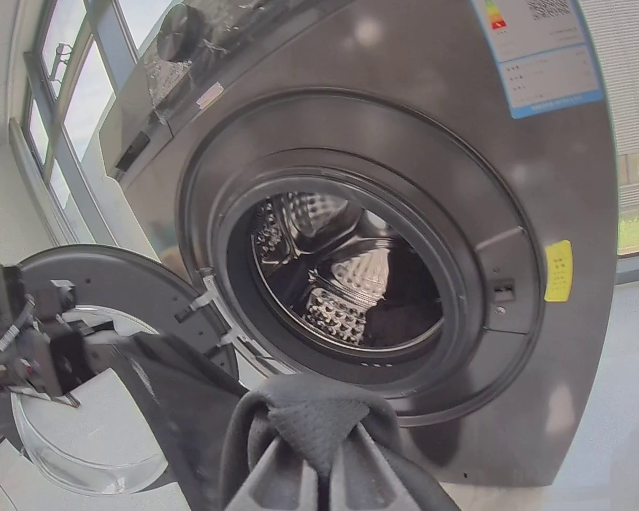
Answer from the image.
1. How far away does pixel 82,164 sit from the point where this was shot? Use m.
I'd say 1.830 m.
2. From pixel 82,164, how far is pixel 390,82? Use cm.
Just about 275.4 cm.
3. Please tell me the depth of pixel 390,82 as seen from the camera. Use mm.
Close to 167 mm.
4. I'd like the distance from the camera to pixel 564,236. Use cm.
It's roughly 15.9 cm from the lens.
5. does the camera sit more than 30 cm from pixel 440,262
no
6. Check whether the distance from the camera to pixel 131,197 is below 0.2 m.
no
